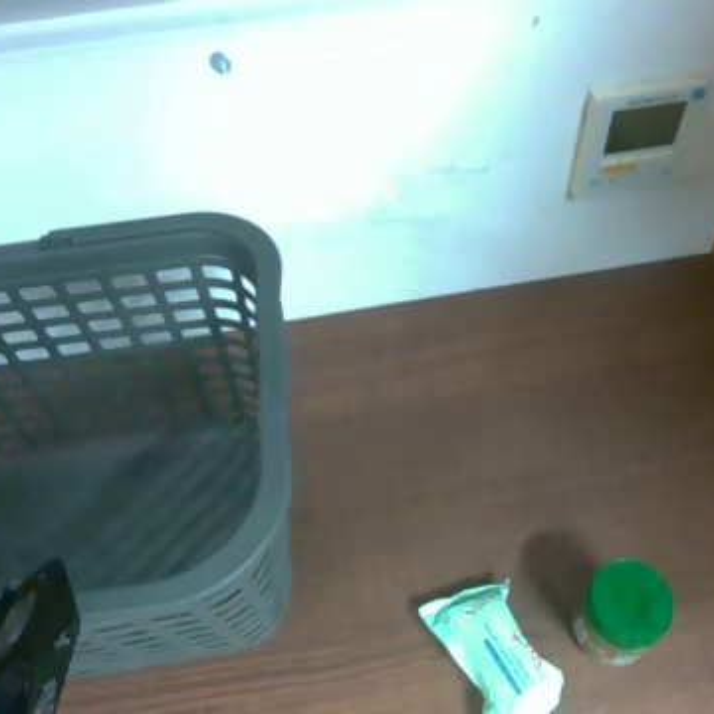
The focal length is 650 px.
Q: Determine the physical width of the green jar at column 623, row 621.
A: Around 6.1 centimetres.
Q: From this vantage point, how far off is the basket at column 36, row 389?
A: Around 60.1 centimetres.
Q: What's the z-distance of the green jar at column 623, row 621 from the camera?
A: Around 49.8 centimetres.
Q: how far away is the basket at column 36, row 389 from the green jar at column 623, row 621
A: Around 55.6 centimetres.
